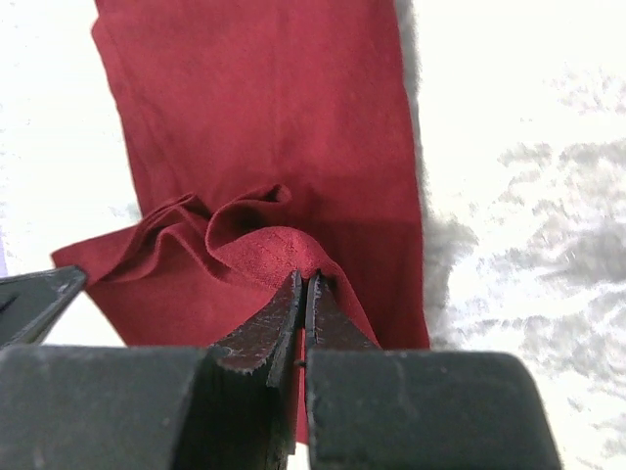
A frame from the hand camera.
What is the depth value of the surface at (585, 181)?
0.164 metres.
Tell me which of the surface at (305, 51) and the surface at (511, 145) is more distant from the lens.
The surface at (305, 51).
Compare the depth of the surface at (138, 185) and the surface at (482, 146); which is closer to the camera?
The surface at (482, 146).
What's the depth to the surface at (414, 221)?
0.200 metres.
